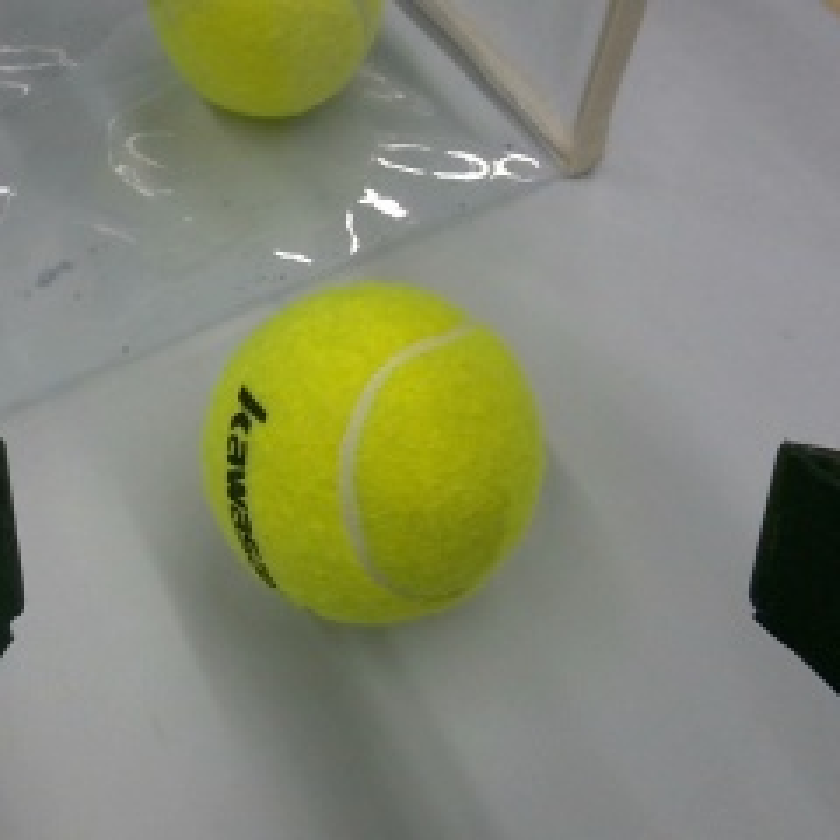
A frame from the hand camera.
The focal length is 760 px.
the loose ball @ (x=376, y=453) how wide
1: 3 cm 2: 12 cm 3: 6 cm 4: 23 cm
3: 6 cm
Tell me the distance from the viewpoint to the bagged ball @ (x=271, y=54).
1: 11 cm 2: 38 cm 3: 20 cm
3: 20 cm
